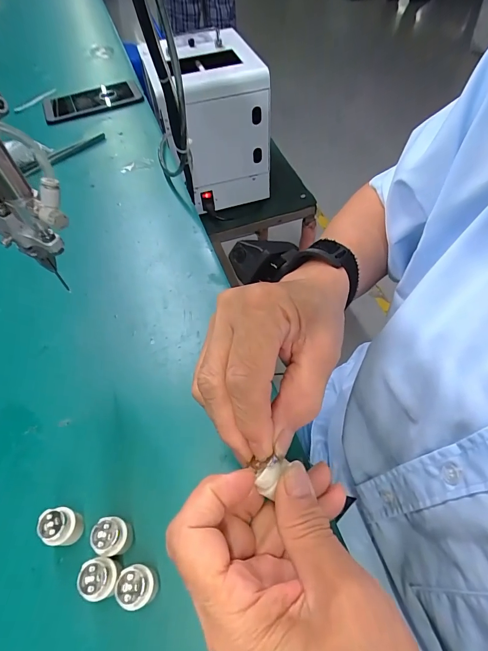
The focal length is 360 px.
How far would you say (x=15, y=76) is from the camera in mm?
884

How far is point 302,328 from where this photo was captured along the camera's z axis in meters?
0.188

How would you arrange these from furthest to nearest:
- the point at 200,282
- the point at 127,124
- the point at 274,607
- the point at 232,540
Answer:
the point at 127,124
the point at 200,282
the point at 232,540
the point at 274,607

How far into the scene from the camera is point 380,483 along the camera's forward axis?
28.6 centimetres

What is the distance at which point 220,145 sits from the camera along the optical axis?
0.800 m

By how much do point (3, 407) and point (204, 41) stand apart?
85.0 centimetres

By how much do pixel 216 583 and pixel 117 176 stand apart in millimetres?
500

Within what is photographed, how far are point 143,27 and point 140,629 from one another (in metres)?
0.404

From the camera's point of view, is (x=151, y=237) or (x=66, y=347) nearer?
(x=66, y=347)

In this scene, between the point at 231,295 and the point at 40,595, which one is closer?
the point at 231,295

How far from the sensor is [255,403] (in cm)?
16.8

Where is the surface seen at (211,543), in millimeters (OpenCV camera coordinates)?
(-13, 90, 148)

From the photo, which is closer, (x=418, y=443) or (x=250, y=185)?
(x=418, y=443)

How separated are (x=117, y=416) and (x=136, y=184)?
1.063 ft

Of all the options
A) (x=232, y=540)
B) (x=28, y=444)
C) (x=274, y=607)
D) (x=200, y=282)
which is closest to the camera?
(x=274, y=607)

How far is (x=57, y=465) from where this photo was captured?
27.0 cm

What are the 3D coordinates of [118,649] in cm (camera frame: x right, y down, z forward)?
(-7.3, 18.9, 20.8)

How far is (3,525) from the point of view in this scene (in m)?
0.248

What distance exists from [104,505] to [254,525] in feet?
0.414

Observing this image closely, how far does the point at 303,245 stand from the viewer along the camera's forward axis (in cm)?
92.7

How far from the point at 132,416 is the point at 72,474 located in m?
0.058

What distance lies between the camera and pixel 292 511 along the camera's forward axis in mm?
165

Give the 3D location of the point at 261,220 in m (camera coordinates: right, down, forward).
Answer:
(0.041, -0.248, 0.837)
